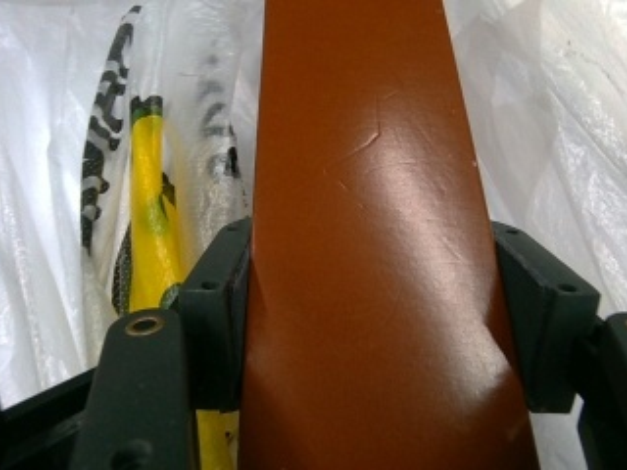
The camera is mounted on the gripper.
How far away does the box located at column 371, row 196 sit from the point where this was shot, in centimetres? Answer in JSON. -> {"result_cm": 9.1}
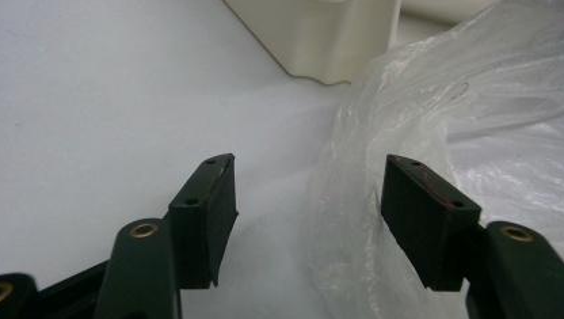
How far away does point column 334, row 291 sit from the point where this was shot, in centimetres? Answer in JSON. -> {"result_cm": 10.3}
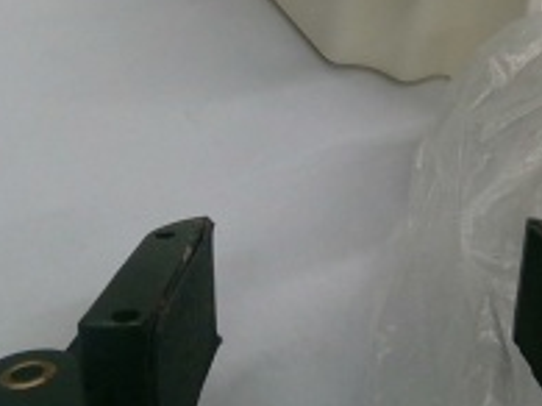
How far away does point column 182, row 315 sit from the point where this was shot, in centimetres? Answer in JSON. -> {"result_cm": 7.9}
